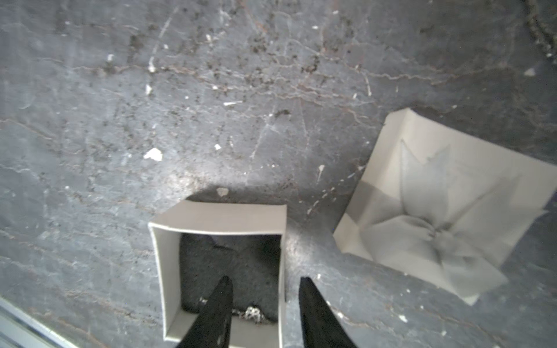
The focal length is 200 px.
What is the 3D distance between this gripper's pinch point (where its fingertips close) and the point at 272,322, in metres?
0.066

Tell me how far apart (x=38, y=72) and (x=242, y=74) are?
0.457ft

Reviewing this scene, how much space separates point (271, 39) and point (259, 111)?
3.6 centimetres

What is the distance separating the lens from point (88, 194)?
143 millimetres

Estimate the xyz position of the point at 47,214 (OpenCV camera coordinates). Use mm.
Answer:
(-173, 29, 152)

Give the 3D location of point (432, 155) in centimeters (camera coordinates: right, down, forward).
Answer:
(7.6, -0.8, 9.0)

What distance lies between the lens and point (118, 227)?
14.5 centimetres

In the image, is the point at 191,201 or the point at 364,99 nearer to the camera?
the point at 364,99

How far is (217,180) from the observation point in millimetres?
128

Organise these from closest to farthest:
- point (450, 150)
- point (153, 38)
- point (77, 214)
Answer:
point (450, 150)
point (153, 38)
point (77, 214)

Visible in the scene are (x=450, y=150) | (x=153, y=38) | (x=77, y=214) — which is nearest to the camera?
(x=450, y=150)

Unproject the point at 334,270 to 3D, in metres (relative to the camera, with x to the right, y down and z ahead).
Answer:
(0.044, 0.060, 0.130)

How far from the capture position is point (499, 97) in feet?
0.326

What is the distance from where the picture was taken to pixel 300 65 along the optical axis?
0.108 m

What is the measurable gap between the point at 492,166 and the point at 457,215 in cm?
2.5

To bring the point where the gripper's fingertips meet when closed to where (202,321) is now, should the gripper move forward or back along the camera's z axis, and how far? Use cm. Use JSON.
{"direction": "back", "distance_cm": 2.3}

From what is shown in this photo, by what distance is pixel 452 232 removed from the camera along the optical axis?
93 millimetres

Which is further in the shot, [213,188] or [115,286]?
[115,286]

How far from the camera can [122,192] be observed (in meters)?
0.139

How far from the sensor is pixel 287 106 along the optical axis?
113mm

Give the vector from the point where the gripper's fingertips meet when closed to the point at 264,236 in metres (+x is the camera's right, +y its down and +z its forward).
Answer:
(-0.008, -0.013, 0.033)

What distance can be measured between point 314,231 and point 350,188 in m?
0.034

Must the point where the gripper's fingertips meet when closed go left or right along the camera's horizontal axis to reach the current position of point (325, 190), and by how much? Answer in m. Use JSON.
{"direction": "right", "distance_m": 0.030}

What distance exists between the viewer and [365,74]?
105 millimetres

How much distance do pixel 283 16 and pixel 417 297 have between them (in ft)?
0.585

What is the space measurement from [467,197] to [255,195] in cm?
10.8

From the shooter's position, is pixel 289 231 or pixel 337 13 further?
pixel 289 231
